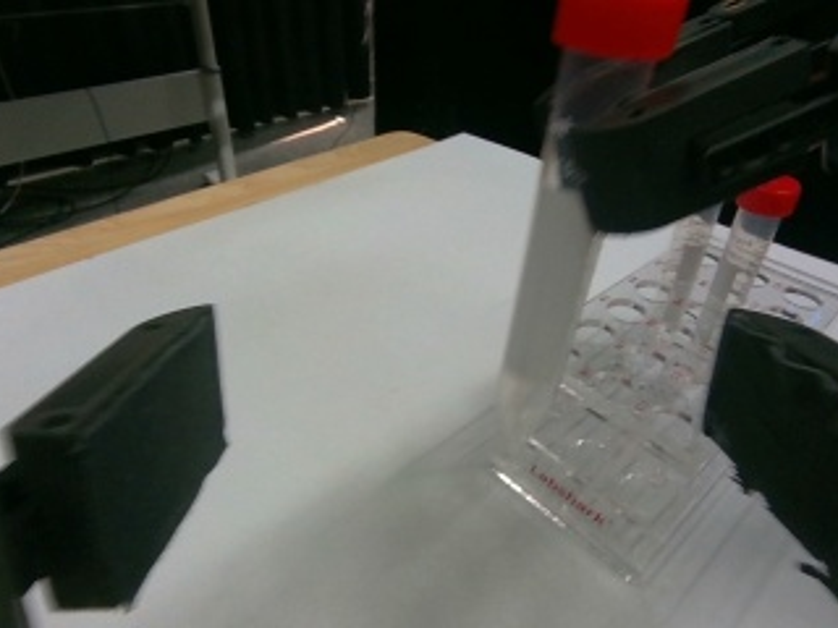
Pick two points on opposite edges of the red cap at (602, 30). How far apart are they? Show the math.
Physical size ≈ 2.1 cm
Opposite edges: (556, 30), (679, 30)
Size in pixels = 679 - 556 = 123 px
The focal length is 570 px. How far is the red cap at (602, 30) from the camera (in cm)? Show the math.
Depth = focal length × physical size / size in pixels = 570 × 2.1 / 123 = 9.7 cm
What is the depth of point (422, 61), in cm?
136.5
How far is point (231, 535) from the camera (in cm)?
23.7
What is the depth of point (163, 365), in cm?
7.7
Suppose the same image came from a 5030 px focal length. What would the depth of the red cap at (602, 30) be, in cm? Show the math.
Depth = focal length × physical size / size in pixels = 5030 × 2.1 / 123 = 85.9 cm
